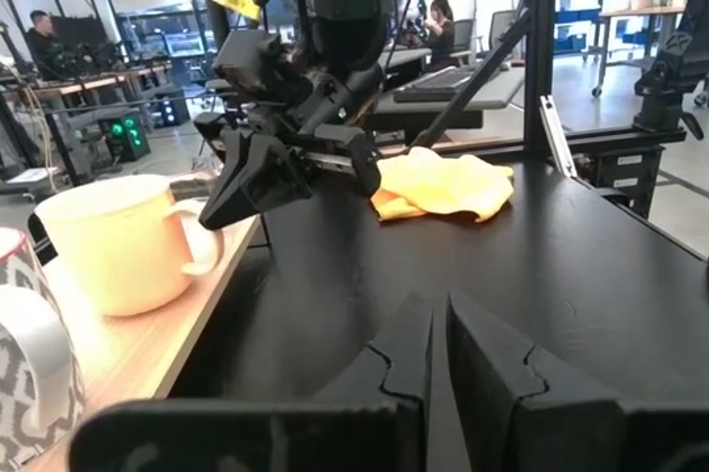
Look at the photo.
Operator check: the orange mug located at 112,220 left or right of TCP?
left

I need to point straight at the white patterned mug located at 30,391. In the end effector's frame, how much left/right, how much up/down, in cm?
left by 18.5 cm; down by 8.0 cm

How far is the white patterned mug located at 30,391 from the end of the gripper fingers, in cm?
21.1 cm

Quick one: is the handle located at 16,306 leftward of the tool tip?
yep

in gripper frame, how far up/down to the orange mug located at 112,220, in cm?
down by 2.8 cm

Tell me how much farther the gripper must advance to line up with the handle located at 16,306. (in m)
0.057 m

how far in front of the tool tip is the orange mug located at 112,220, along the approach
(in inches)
6.7 in

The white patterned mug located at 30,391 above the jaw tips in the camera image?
nope

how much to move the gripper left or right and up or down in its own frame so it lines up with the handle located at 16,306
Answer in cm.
left by 16.9 cm; down by 3.0 cm

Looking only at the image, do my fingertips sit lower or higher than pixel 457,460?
higher

